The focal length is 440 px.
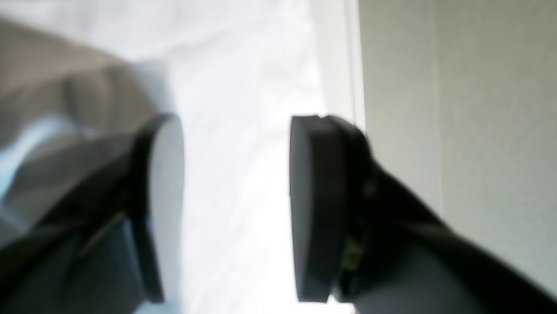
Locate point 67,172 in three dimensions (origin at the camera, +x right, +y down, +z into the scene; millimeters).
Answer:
(-85, 6, 173)

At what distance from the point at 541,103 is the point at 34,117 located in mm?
557

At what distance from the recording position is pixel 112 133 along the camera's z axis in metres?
0.196

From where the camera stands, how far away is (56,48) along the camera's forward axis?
17.2 centimetres

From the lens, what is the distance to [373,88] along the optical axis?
0.604 metres

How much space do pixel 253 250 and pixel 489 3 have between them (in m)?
0.421

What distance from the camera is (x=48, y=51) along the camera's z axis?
168mm

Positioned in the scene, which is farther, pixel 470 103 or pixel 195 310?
pixel 470 103

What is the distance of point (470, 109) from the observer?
1.872 ft

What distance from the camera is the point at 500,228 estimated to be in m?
0.585

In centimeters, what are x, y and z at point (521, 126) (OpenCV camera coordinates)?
(29.1, -3.6, 55.5)

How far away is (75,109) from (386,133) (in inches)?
19.25

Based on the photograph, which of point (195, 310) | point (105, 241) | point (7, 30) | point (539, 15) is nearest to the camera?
point (105, 241)

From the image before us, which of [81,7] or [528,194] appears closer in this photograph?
[81,7]

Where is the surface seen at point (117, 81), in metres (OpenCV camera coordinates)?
(-0.075, -0.035, 0.201)

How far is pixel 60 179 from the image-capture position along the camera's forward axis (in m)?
0.170

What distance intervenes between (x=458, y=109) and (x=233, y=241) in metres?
0.386

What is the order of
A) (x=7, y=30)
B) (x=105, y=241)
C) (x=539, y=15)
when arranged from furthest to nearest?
(x=539, y=15) > (x=7, y=30) > (x=105, y=241)

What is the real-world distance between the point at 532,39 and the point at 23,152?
21.96 inches

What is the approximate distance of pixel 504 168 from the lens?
1.870 feet

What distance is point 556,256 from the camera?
22.45 inches

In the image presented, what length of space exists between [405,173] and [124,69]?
18.80 inches
